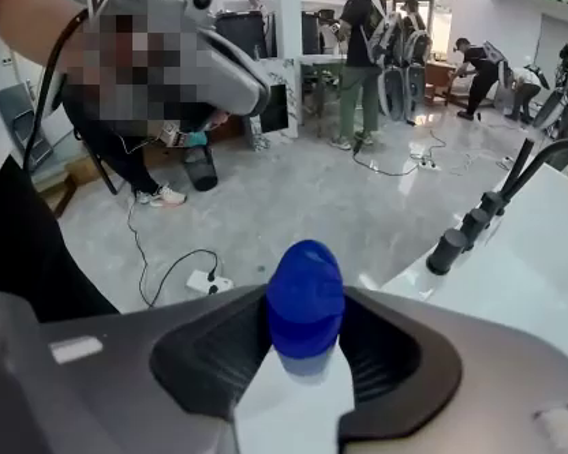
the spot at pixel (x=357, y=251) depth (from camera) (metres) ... 1.06
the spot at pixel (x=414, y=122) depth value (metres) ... 2.14
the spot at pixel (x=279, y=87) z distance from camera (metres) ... 1.57
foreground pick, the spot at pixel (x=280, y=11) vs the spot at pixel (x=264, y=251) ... spot at pixel (x=264, y=251)
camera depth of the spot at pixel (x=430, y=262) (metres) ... 0.34
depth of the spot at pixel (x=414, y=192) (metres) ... 1.30
